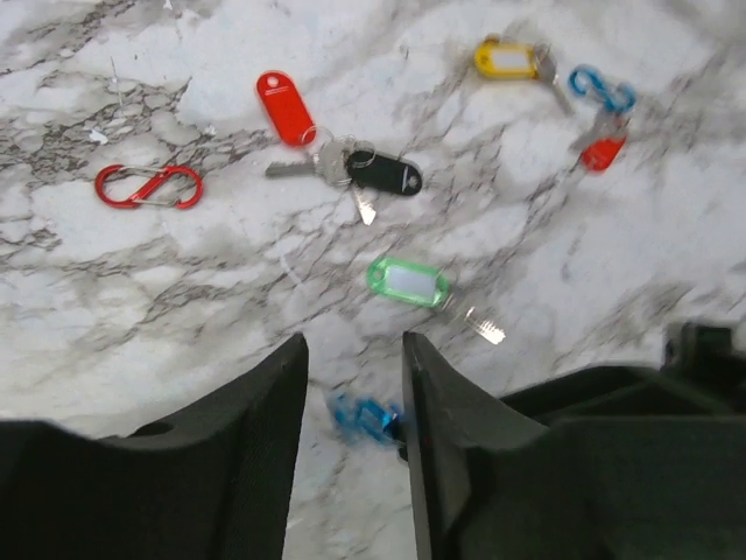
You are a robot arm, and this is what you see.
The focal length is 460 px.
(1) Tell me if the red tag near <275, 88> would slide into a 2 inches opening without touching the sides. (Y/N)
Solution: Y.
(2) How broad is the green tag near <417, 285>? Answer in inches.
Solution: 0.9 inches.
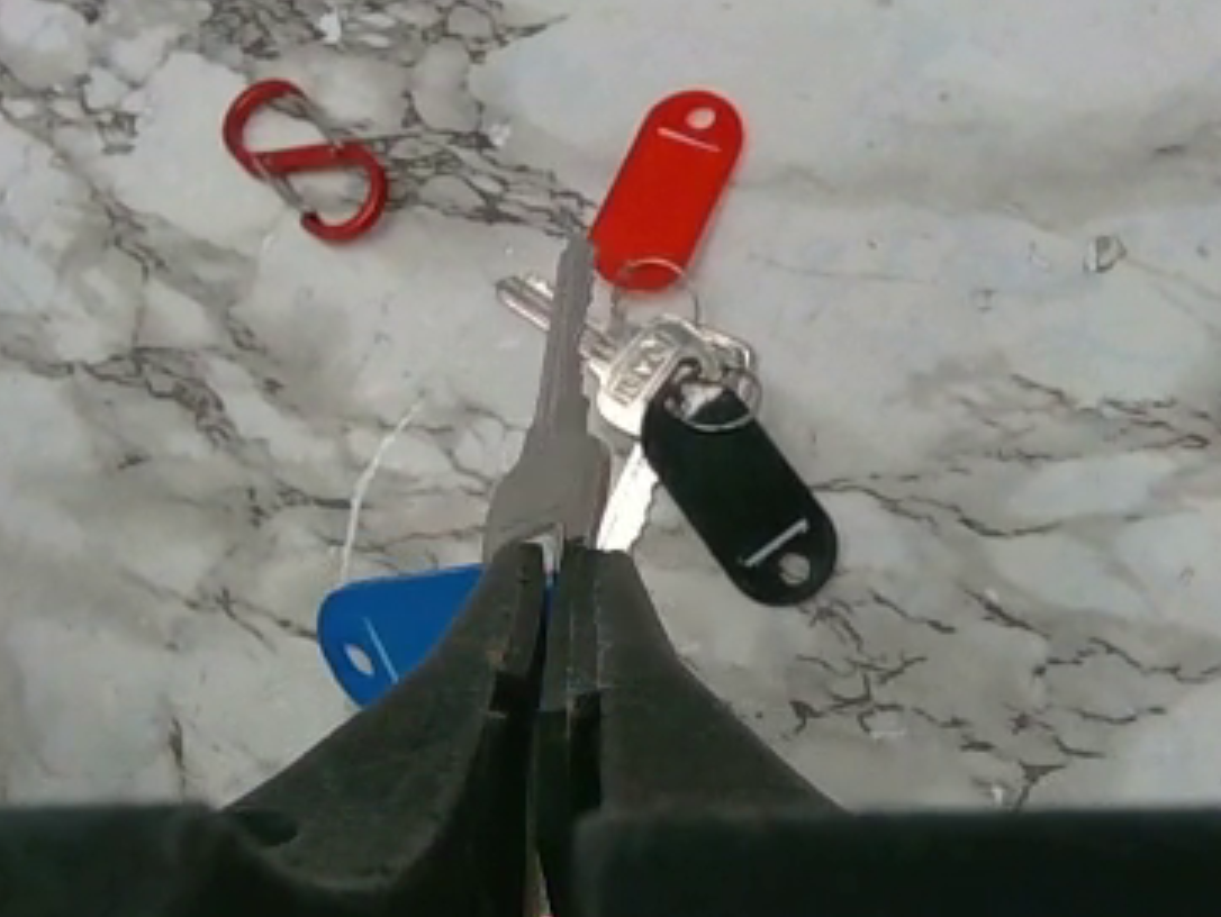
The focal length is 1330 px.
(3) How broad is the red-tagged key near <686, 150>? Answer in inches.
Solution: 0.9 inches.
